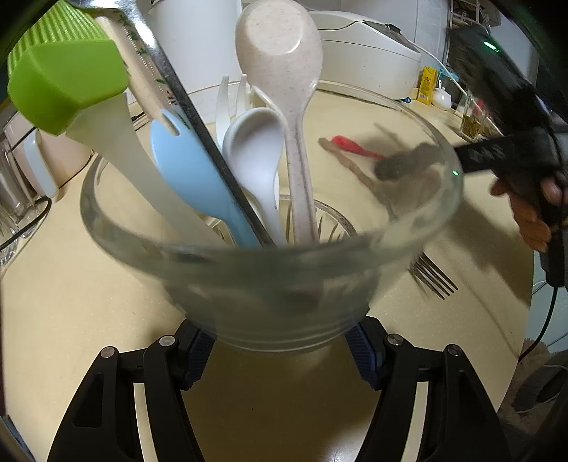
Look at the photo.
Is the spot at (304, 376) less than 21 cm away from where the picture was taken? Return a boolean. true
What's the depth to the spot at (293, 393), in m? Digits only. 0.095
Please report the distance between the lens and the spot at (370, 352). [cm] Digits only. 7.0
